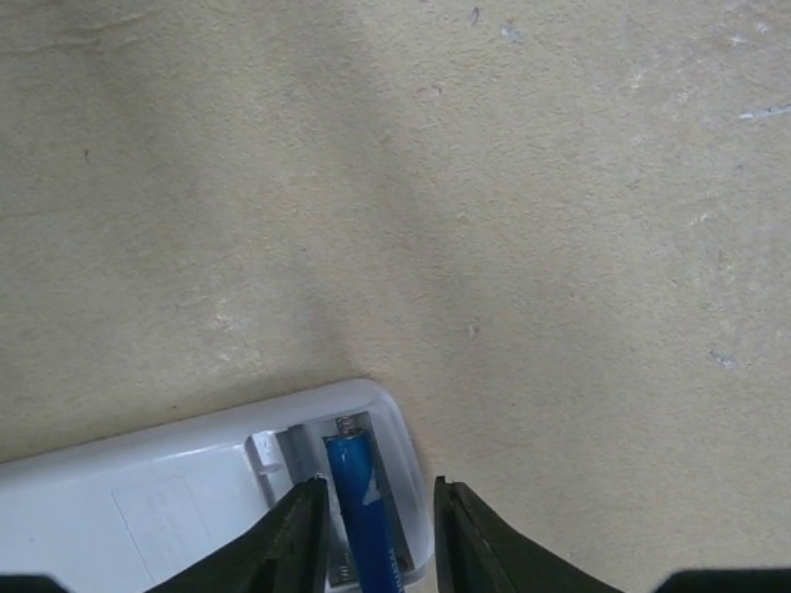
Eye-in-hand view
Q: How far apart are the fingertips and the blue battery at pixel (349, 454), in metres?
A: 0.011 m
